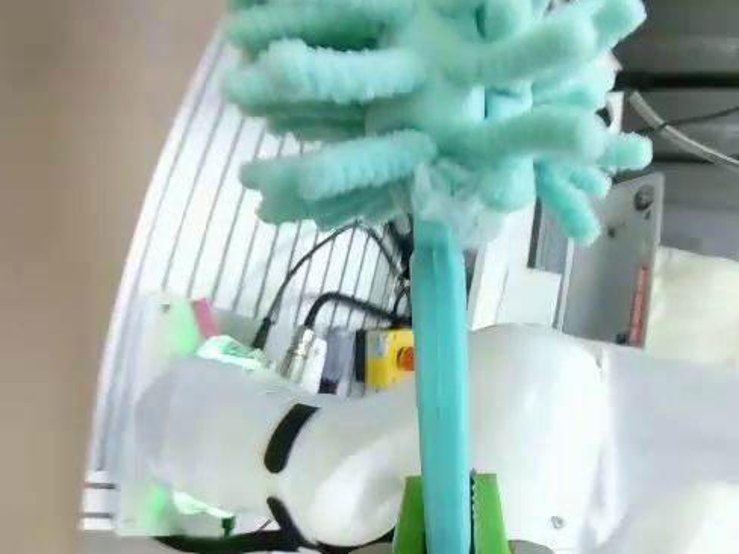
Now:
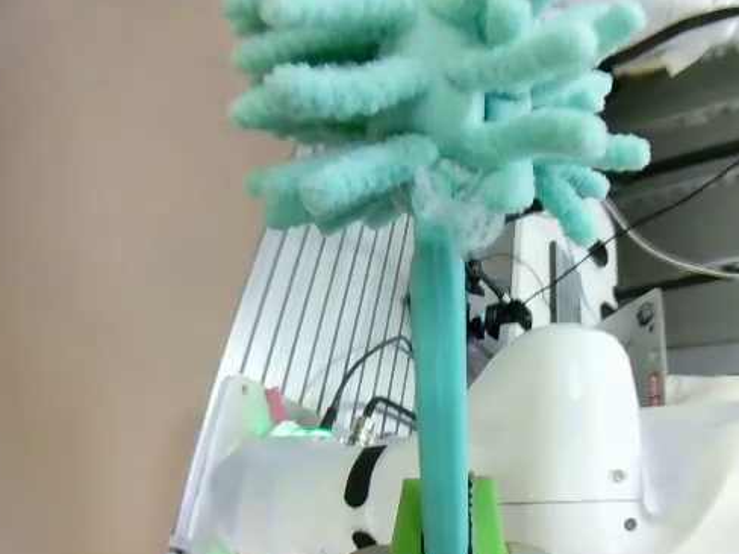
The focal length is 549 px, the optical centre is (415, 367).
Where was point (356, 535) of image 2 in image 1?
[271, 500]
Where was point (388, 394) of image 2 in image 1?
[338, 288]
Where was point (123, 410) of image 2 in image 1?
[9, 416]
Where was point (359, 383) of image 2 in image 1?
[305, 279]
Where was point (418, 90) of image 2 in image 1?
moved
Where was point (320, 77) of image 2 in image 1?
moved
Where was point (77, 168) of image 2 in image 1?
out of view
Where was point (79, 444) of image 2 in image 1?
out of view
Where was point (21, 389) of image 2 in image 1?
out of view
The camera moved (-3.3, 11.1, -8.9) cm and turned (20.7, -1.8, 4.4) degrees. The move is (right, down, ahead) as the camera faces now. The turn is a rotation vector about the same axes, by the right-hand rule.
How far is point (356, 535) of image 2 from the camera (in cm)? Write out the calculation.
Match in image 1: (271, 500)
Lens distortion: small
With the camera's turn undone = (271, 500) rotated by (-20.7, 1.8, -4.4) degrees = (286, 752)
Shift in y = 752 − 535 = 217 px
Pixels from centre = 752 − 367 = 385 px
Depth = (focal length × move down − pixels from centre × move ahead) / shift = (549 × 11.1 − 385 × (-8.9)) / 217 = (6093.9 − (-3426.5)) / 217 = 9520.4 / 217 = 43.9 cm
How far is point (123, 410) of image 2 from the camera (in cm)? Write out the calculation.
Match in image 1: (9, 416)
Lens distortion: too large to triangulate
Depth by eye ≈ 33.0 cm
